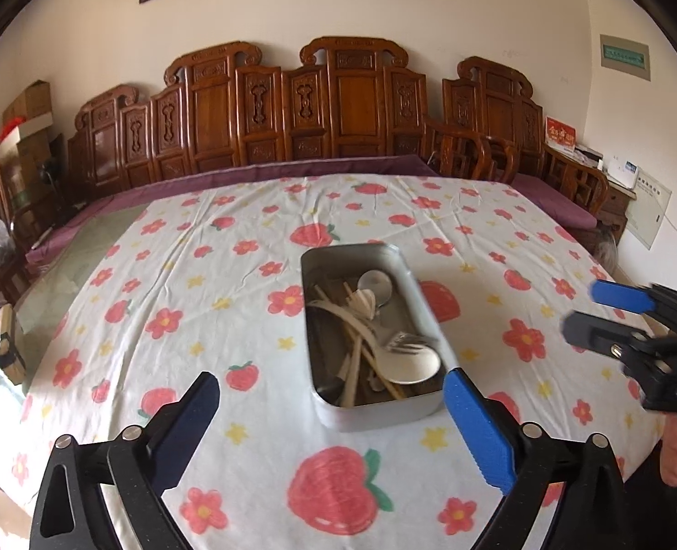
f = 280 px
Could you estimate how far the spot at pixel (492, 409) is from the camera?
~7.7 cm
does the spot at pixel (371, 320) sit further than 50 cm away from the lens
no
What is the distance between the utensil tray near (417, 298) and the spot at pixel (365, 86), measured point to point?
~126.0 cm
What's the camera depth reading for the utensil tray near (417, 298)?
~28.9 cm
